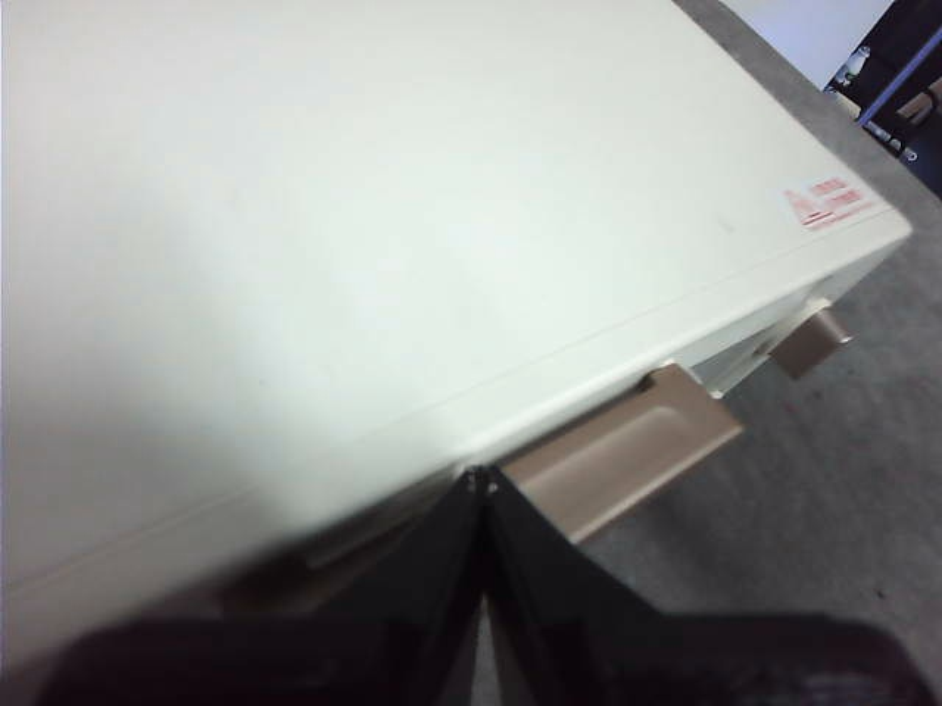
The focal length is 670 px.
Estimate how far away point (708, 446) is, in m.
0.176
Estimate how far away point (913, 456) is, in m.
0.495
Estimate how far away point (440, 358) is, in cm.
15.3
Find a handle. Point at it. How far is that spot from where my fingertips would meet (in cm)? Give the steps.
Where the fingertips would meet: pixel (487, 514), depth ≈ 12.3 cm
Handle: pixel (626, 449), depth ≈ 16.8 cm
Forward = object depth - fingertip depth = 16.8 - 12.3 = 4.5 cm
Right of the fingertips ≈ 3.5 cm
Down from the fingertips ≈ -0.6 cm
Distance = √(forward² + right² + down²) = √(4.5² + 3.5² + (-0.6)²) = 5.7 cm
